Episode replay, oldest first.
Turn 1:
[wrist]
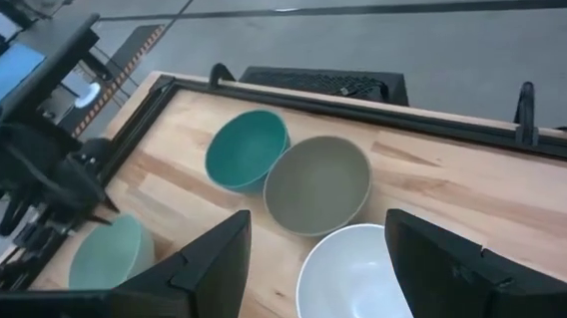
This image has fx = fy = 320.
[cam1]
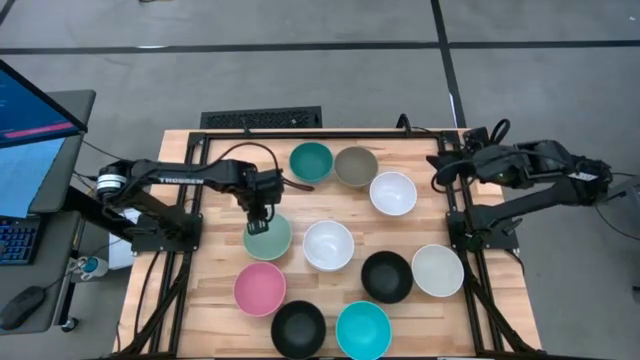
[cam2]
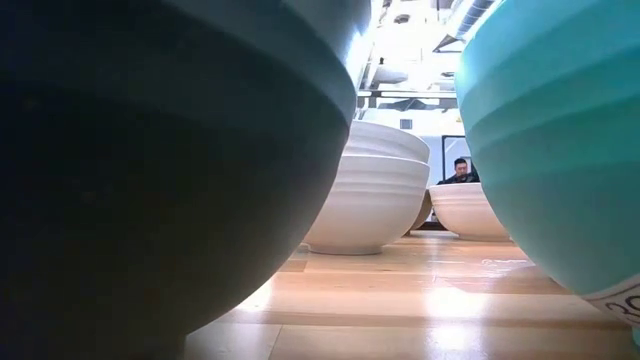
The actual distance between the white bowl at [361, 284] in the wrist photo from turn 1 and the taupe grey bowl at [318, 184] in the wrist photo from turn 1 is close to 151 mm.
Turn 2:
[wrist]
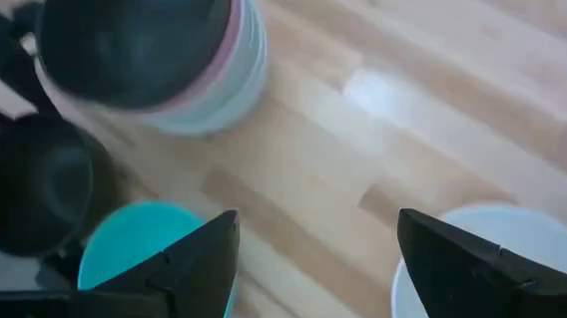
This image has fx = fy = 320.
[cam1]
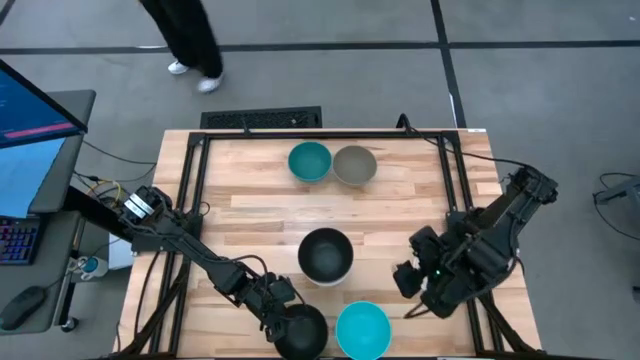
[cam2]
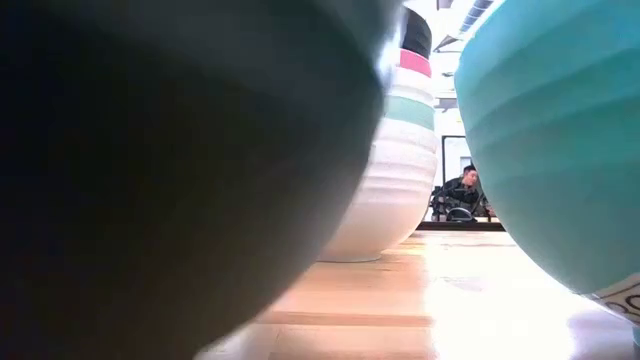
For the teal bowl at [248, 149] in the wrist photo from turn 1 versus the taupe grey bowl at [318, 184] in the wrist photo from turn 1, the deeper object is the teal bowl.
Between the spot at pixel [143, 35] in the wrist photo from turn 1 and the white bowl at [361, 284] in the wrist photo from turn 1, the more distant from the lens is the spot at pixel [143, 35] in the wrist photo from turn 1.
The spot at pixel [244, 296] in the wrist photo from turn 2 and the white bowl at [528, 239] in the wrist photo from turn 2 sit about 266 mm from each other.
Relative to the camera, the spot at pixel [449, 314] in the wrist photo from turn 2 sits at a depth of 78 mm.
